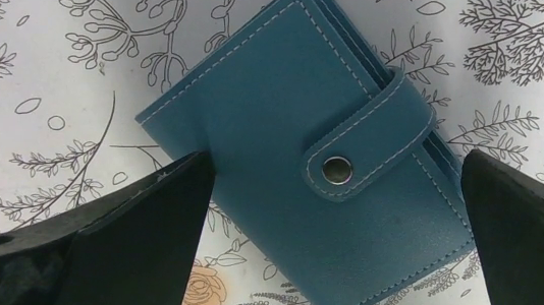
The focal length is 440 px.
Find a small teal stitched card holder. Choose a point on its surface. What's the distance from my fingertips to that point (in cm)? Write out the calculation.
Where the fingertips would meet: at (334, 157), depth ≈ 14.9 cm
Small teal stitched card holder: at (288, 110), depth ≈ 13.7 cm
Forward = object depth - fingertip depth = 13.7 - 14.9 = -1.2 cm
Right of the fingertips ≈ -1.4 cm
Down from the fingertips ≈ -1.6 cm
Distance = sqrt(forward^2 + right^2 + down^2) = sqrt((-1.2)^2 + (-1.4)^2 + (-1.6)^2) = 2.4 cm
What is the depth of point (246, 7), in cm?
14.9
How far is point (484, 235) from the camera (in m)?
0.125
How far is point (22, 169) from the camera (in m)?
0.168
